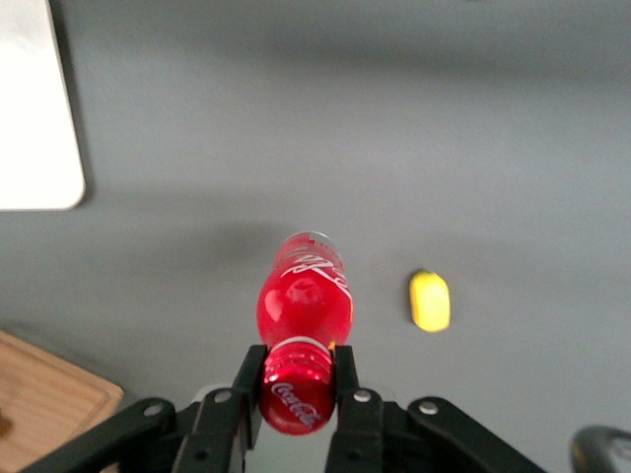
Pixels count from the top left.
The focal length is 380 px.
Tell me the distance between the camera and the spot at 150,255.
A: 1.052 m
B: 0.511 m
B
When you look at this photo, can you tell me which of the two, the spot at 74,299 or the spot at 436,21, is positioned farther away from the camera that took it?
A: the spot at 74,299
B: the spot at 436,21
A
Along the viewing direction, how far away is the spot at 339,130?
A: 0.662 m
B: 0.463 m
B
